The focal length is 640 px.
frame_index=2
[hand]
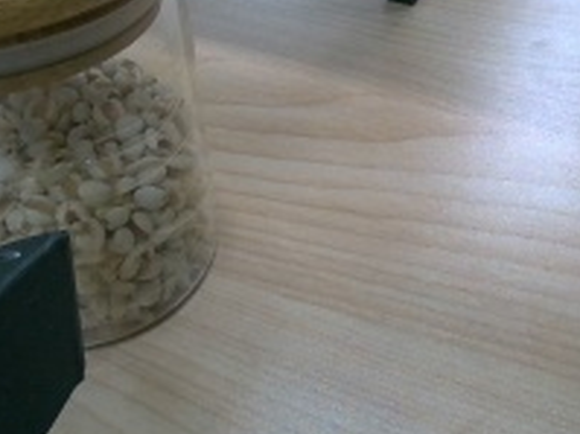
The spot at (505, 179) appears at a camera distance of 17.8 cm.
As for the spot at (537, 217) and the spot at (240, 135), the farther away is the spot at (240, 135).
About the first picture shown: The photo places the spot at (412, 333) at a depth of 14.5 cm.
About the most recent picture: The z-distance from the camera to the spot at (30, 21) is 8.8 cm.
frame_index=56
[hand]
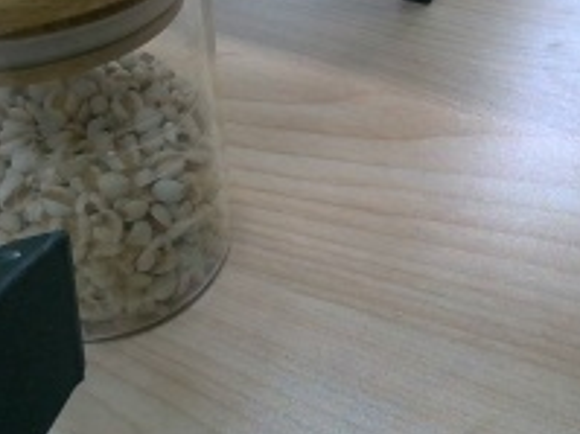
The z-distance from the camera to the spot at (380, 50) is 22.9 cm.
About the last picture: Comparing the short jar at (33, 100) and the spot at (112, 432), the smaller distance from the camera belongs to the short jar at (33, 100).
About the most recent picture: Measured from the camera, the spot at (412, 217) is 17.5 cm away.
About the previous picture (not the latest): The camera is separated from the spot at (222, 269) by 15.8 cm.
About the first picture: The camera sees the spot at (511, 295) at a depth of 15.2 cm.
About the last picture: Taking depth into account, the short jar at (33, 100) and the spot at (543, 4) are 21.8 cm apart.
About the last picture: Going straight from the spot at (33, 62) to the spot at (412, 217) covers 11.0 cm.
